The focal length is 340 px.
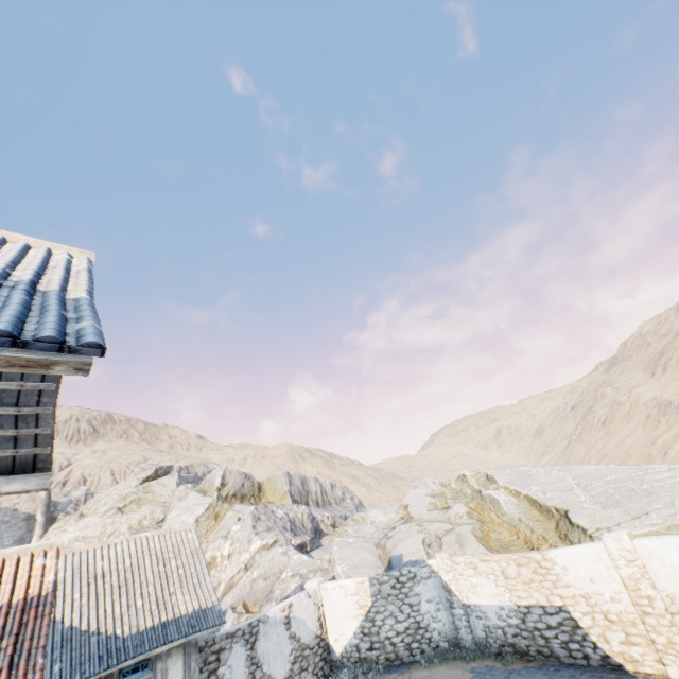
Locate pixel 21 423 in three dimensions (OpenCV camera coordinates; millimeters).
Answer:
(-4994, 1326, 5336)

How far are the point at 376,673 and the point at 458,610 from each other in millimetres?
3905

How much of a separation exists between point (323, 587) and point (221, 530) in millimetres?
18239

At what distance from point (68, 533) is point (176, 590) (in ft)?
111

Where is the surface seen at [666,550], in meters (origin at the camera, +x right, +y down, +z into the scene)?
(8.92, 5.74, 9.25)

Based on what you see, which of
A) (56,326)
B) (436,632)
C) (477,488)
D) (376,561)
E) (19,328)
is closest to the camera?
(19,328)

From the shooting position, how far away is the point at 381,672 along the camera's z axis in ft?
42.0

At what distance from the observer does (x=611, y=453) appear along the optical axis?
5719 centimetres

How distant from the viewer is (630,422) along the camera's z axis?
6156 centimetres

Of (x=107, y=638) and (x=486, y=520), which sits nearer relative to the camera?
(x=107, y=638)

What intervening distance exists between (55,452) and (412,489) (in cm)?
8745

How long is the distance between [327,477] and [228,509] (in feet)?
159

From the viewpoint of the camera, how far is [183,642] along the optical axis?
9.62m

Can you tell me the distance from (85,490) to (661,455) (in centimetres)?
7323

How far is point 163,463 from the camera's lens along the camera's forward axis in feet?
242

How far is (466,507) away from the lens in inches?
786

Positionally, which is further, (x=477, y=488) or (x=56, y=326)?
(x=477, y=488)

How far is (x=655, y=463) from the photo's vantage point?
45.5 meters

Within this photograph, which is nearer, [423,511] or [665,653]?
[665,653]

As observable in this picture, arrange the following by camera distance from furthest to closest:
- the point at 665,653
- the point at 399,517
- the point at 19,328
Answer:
the point at 399,517 > the point at 665,653 > the point at 19,328

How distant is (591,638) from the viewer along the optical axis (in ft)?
33.4

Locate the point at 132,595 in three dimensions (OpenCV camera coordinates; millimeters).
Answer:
(-6253, 7724, 10234)

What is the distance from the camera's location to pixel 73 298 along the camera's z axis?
11.8ft
